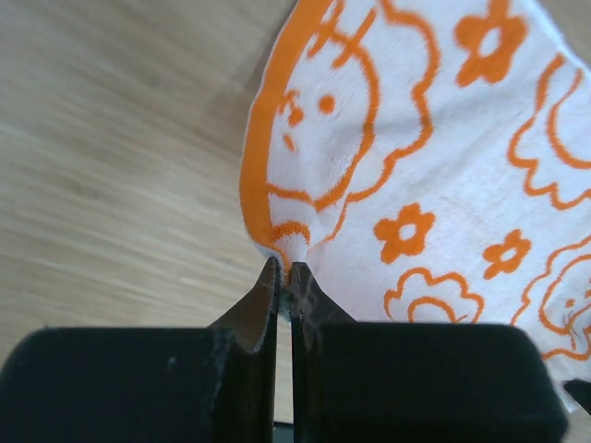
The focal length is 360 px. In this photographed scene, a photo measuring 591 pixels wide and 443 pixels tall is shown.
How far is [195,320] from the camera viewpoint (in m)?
0.253

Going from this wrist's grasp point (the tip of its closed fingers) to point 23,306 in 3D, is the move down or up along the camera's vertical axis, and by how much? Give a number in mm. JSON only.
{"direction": "down", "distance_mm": 31}

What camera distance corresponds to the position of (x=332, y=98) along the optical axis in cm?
20.6

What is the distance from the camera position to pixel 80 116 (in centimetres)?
17.5

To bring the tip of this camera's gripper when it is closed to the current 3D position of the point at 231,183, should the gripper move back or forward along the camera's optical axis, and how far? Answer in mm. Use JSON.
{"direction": "forward", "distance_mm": 64}

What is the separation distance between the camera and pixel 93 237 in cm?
20.5

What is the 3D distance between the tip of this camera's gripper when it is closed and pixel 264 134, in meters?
0.087

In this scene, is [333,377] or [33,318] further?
[33,318]

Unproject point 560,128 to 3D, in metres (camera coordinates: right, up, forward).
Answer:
(0.189, 0.068, 0.257)

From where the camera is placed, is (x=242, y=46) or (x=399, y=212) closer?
(x=242, y=46)

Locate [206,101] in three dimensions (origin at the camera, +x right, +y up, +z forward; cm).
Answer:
(-4.7, 6.4, 18.8)

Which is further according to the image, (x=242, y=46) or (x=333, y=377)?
(x=242, y=46)

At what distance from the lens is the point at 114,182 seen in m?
0.194

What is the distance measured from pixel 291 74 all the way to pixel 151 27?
2.78 inches

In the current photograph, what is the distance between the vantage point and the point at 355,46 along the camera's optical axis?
0.645 ft

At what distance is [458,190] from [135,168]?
214mm

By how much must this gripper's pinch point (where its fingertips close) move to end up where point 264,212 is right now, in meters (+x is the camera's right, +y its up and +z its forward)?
(-0.015, 0.024, 0.059)

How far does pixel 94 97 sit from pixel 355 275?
199mm

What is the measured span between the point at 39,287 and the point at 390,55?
24.3 cm

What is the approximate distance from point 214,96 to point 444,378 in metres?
0.184

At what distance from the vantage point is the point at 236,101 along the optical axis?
192 mm

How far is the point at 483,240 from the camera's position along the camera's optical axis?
0.290 meters

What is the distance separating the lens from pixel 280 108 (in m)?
0.199

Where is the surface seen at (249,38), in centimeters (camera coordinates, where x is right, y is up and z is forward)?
(-2.3, 9.2, 17.9)

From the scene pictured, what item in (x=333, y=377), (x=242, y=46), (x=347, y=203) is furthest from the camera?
(x=347, y=203)

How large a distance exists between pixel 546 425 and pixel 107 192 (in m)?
0.209

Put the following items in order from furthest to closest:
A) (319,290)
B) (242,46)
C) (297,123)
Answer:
1. (297,123)
2. (242,46)
3. (319,290)
